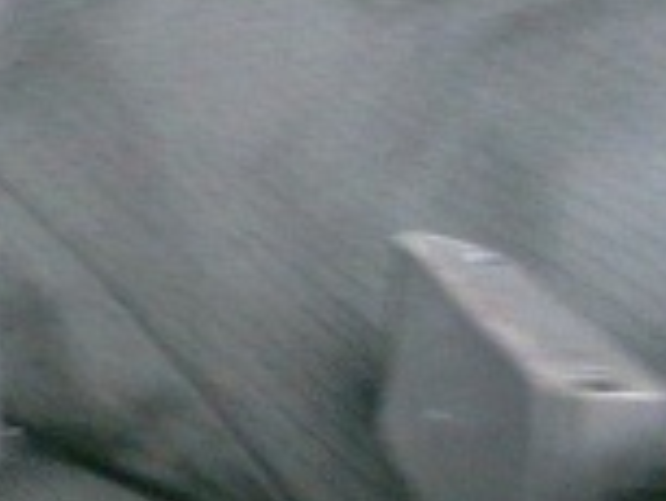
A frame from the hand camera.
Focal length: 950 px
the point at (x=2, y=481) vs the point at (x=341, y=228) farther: The point at (x=341, y=228)
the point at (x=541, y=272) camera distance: 0.12 m
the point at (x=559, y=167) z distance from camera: 0.14 m
